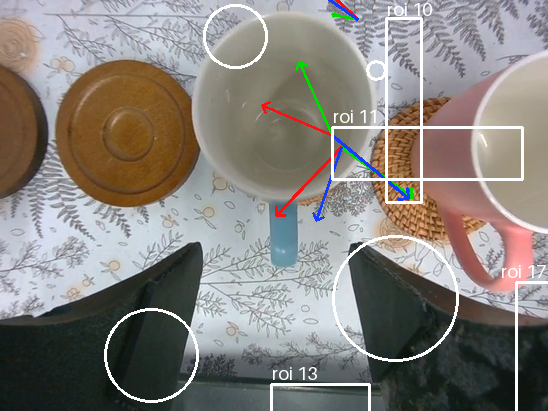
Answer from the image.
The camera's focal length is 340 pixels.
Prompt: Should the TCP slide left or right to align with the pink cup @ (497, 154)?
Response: right

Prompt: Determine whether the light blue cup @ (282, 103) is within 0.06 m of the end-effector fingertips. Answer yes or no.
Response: no

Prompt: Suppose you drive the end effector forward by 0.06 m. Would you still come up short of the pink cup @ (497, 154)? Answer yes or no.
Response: yes

